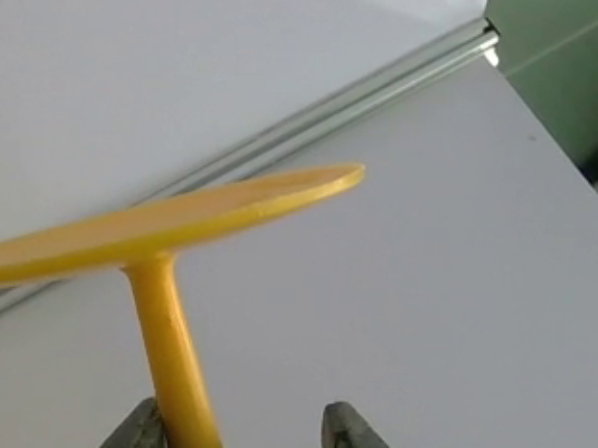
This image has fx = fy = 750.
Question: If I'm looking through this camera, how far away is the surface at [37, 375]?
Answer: The surface at [37, 375] sits 78.2 cm from the camera.

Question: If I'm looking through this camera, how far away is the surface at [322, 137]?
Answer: The surface at [322, 137] sits 86.7 cm from the camera.

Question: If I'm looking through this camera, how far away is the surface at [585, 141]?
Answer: The surface at [585, 141] sits 227.7 cm from the camera.

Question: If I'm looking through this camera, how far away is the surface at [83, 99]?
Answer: The surface at [83, 99] sits 64.8 cm from the camera.

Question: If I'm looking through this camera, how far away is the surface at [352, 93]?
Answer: The surface at [352, 93] sits 86.8 cm from the camera.

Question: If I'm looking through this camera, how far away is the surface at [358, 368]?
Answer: The surface at [358, 368] sits 77.0 cm from the camera.

